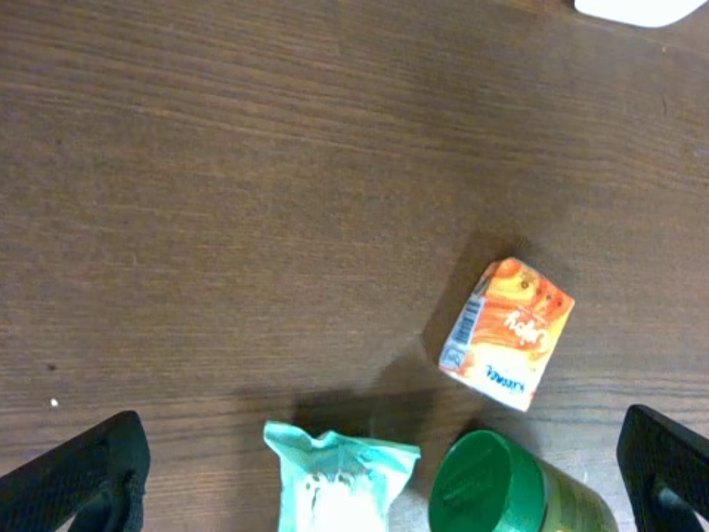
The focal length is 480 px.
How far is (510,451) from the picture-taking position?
244mm

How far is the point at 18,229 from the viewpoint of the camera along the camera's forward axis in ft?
0.76

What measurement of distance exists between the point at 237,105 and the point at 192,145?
3.1 centimetres

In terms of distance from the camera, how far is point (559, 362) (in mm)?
306

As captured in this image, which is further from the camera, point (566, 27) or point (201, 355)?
point (566, 27)

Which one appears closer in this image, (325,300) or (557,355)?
(325,300)

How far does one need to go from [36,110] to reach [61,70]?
0.02 meters

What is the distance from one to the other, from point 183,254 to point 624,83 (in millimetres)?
309

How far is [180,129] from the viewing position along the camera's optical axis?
9.81 inches

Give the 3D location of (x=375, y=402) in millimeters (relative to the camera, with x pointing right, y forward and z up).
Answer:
(13, 274, -78)

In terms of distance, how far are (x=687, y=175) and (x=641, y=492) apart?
335mm

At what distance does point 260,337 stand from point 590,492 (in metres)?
0.20

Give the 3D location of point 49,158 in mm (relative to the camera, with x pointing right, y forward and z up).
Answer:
(-143, 234, 51)

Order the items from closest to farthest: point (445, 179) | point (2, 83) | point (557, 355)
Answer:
1. point (2, 83)
2. point (445, 179)
3. point (557, 355)

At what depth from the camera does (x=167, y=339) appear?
0.25m

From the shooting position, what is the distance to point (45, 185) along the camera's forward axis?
23.4 cm

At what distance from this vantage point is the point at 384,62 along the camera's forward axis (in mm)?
277

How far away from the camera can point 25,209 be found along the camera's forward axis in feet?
0.76

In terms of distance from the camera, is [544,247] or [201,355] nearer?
[201,355]

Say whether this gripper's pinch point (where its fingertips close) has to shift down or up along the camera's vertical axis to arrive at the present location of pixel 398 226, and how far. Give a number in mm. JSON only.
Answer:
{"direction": "up", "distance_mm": 57}

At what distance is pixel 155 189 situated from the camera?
0.807 feet

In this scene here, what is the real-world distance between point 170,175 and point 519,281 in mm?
197

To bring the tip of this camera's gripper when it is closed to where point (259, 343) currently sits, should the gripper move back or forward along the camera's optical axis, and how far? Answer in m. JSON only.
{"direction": "forward", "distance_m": 0.163}

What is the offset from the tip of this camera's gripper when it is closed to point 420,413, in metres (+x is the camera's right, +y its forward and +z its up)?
(0.034, 0.186, -0.053)

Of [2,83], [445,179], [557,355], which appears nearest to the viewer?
[2,83]

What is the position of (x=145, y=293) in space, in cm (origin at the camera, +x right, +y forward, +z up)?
(-10.3, 24.5, -1.4)

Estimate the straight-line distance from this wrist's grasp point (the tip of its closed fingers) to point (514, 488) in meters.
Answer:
0.17
